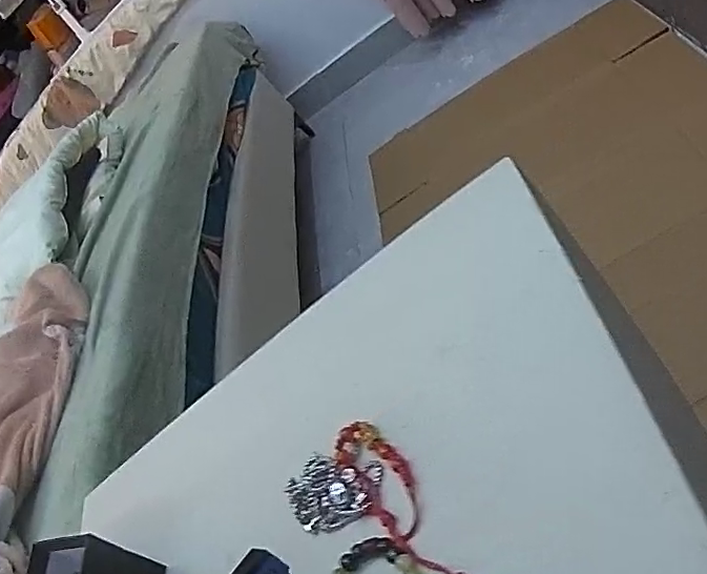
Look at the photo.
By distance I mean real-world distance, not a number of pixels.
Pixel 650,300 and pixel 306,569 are 25 inches apart.
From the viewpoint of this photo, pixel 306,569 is 12 inches away.
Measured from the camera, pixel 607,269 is 33 inches away.
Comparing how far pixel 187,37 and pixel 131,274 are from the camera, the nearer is pixel 131,274.
